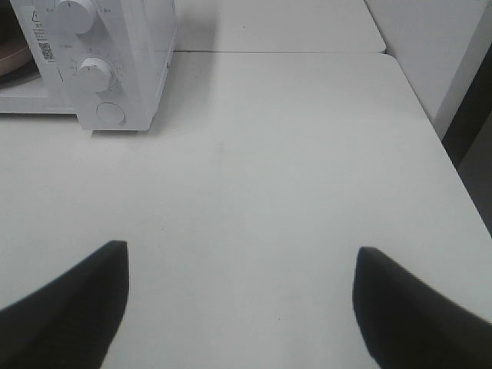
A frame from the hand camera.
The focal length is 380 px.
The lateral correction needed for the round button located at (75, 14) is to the left.
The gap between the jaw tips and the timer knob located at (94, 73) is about 39.4 centimetres.
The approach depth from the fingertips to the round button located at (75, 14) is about 32.8 centimetres.
